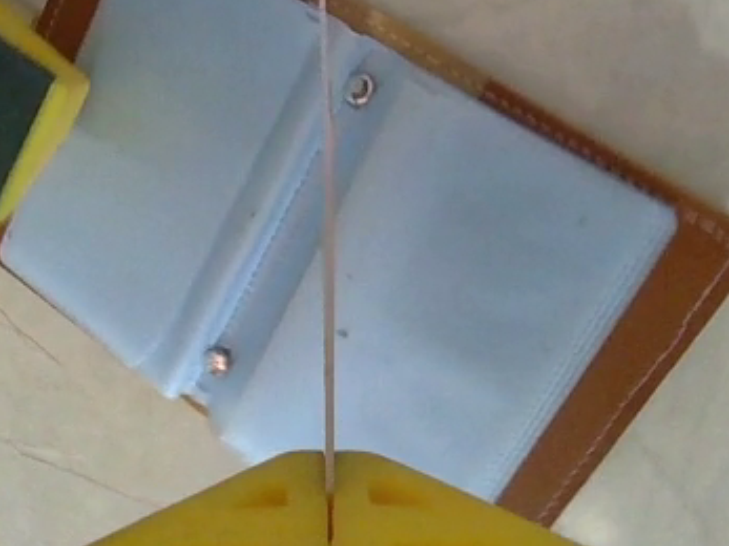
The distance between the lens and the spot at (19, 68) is 14.2 cm.
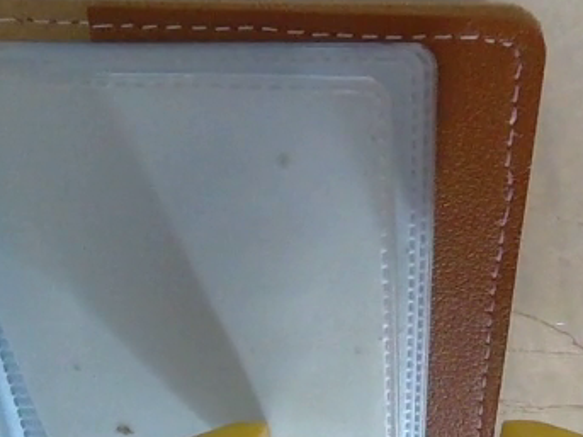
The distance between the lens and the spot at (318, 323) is 9.5 cm.
